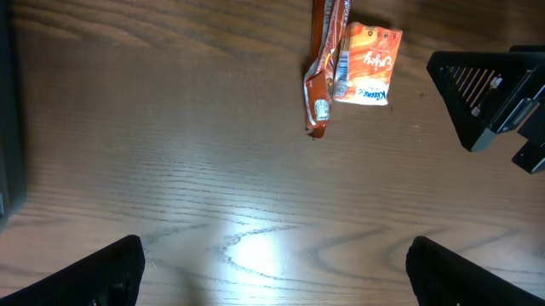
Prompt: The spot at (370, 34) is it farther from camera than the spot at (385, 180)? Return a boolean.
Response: False

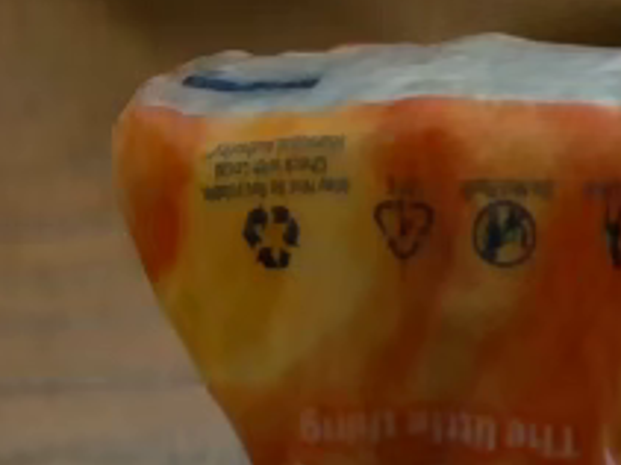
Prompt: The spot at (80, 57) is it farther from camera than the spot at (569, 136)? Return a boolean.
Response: True

